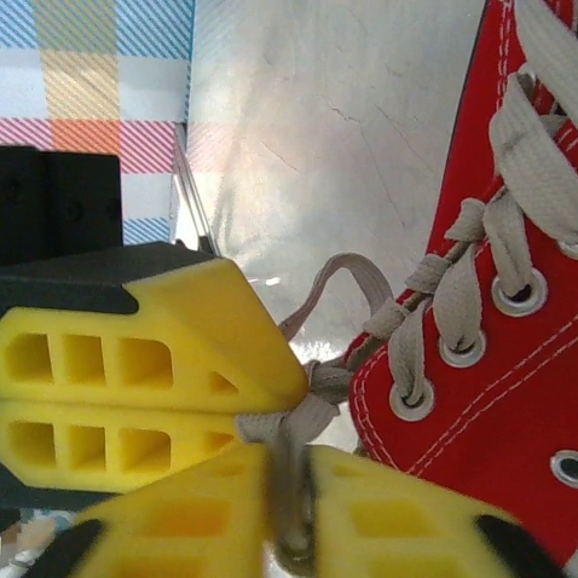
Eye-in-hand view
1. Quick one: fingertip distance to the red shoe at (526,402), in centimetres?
4.9
